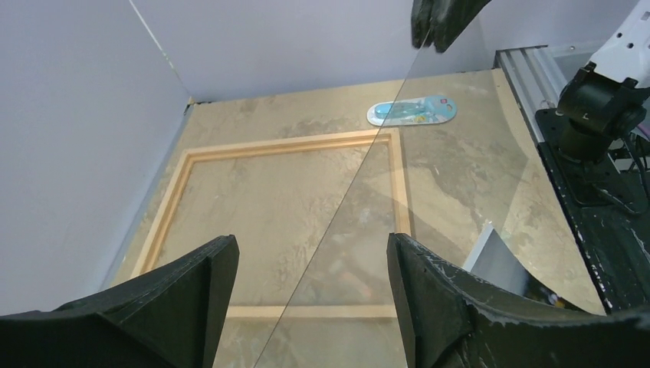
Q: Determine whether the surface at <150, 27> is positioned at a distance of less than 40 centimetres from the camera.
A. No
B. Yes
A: A. No
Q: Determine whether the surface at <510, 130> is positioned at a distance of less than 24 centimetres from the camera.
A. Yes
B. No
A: B. No
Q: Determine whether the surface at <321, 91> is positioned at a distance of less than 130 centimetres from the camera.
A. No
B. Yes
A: B. Yes
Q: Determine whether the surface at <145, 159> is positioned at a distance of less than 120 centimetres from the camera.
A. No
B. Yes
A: B. Yes
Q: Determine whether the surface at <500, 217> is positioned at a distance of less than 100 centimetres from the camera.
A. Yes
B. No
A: A. Yes
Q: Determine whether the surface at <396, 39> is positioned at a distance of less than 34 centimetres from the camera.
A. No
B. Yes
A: A. No
